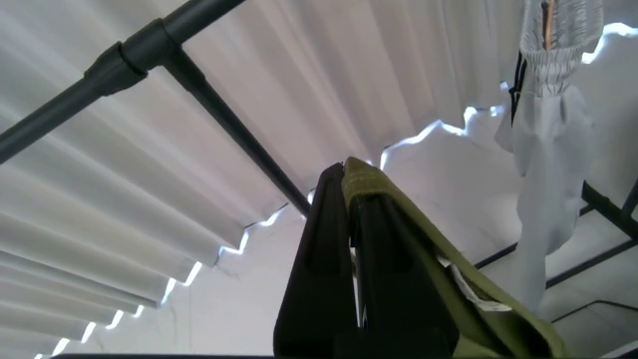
Query: Can you estimate how far the surface at (277, 65) is from the surface at (251, 205)? (Unit: metres) Just the number.
Result: 0.69
Query: 1 m — is the surface at (251, 205) closer than that to the camera? Write 1 for yes and 0 for no.
Result: 0
Query: What's the range from the camera to the surface at (251, 320)? (Unit: metres) Just the number.
Result: 1.36
Query: From where this photo was taken, how far away is the surface at (277, 65)? (Unit: metres) Just the number.
Result: 1.08
Query: Check: the surface at (230, 176) nearer than 1.8 m to camera? Write 1 for yes and 0 for no.
Result: 1
Query: How far off is the surface at (170, 168) from whoever took this picture? (Unit: metres) Just the number.
Result: 1.22
